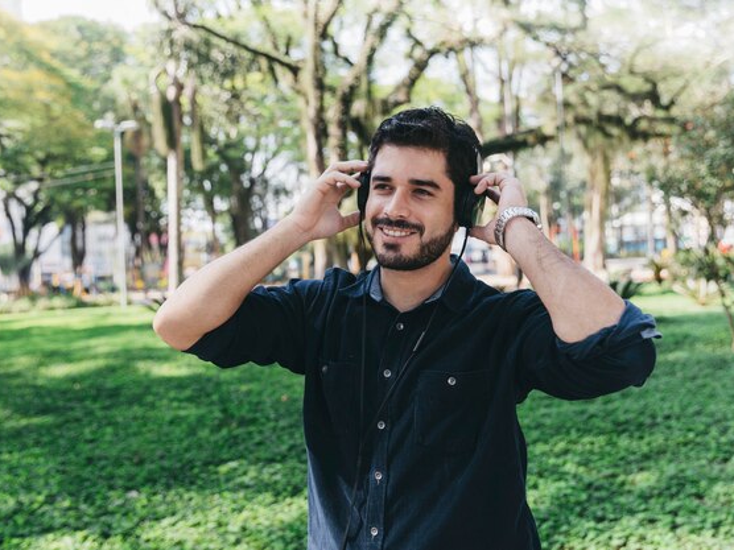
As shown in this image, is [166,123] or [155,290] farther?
[155,290]

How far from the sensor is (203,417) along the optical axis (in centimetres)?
693

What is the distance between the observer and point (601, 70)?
16.8 metres

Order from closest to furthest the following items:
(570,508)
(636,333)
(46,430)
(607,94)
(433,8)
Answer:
(636,333) → (570,508) → (46,430) → (433,8) → (607,94)

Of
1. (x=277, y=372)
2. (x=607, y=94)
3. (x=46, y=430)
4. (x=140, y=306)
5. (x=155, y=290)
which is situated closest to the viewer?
(x=46, y=430)

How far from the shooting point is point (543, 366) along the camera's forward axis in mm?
1524

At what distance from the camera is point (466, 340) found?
161 centimetres

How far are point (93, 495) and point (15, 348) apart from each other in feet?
29.4

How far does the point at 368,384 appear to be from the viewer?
1.66m

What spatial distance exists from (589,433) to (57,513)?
3.93m

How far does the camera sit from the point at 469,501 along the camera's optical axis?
150 centimetres

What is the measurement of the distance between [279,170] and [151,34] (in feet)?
51.4

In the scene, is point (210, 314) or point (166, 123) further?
point (166, 123)

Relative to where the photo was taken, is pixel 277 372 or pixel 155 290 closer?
pixel 277 372

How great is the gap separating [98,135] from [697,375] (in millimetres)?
22381

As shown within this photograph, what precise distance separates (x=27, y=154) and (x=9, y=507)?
2241cm

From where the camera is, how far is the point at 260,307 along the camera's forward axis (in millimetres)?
1775

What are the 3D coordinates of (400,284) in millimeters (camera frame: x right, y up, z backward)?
(78, -21, -1694)

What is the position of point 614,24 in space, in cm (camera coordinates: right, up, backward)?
(602, 610, -1795)

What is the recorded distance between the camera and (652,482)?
4.57 metres

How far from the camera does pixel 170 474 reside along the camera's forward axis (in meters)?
5.19

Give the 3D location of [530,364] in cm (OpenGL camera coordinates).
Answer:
(35, -19, -156)

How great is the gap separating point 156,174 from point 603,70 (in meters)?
21.1
